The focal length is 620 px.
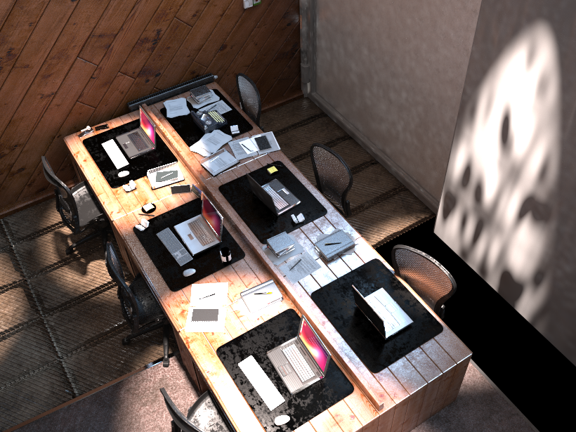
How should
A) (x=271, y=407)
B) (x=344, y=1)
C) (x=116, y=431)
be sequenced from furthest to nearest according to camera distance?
1. (x=344, y=1)
2. (x=116, y=431)
3. (x=271, y=407)

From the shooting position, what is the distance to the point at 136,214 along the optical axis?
5624mm

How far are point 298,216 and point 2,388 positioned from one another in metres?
2.89

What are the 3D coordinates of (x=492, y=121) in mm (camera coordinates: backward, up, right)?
(-4773, 729, 1585)

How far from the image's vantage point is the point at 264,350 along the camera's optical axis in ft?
15.2

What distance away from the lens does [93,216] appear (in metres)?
5.99

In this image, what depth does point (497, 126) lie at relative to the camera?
4.74 metres

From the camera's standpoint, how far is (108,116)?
6654mm

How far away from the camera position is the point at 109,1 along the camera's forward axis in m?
5.87

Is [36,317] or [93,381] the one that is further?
[36,317]

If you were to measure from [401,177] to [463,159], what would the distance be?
154 centimetres

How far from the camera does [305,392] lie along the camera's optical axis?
173 inches

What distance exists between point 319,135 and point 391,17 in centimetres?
193

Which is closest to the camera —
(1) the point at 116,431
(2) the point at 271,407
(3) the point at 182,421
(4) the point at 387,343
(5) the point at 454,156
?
(3) the point at 182,421

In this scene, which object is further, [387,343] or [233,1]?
[233,1]

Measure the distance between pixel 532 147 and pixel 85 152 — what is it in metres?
4.16

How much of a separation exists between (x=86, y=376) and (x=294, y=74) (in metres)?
4.29

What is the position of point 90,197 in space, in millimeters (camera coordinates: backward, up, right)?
(-6179, 180, -1935)

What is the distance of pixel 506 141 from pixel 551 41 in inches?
36.8

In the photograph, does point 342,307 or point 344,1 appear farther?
point 344,1

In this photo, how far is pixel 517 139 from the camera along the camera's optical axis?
4622mm

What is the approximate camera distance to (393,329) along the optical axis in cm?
466

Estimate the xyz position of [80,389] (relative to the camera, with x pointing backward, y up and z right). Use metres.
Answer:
(-5.29, -1.46, -1.74)
